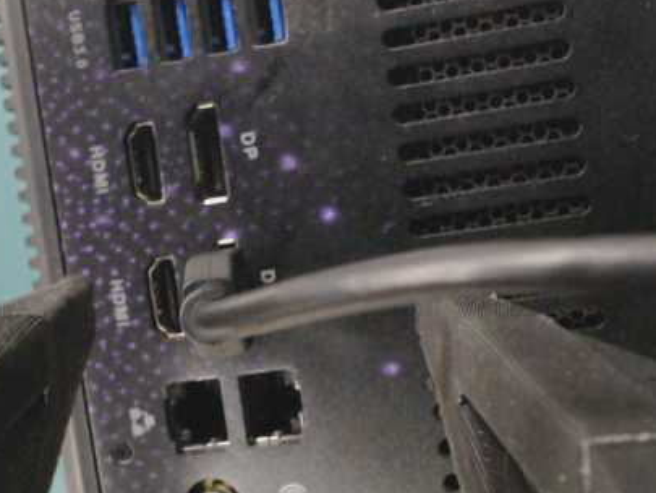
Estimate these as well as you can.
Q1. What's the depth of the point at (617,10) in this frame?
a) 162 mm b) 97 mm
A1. a) 162 mm

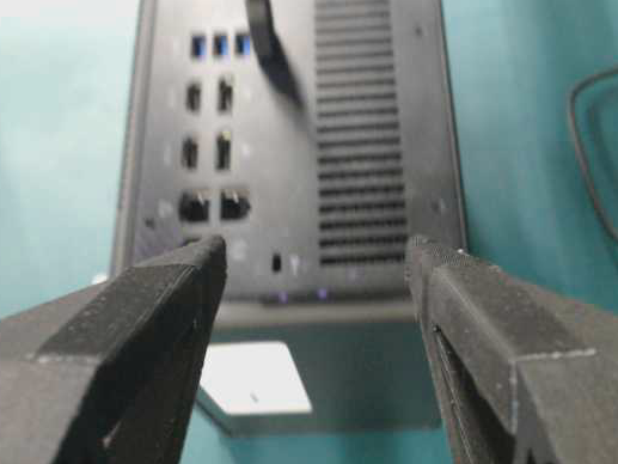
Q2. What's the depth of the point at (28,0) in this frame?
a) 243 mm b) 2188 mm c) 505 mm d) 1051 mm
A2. c) 505 mm

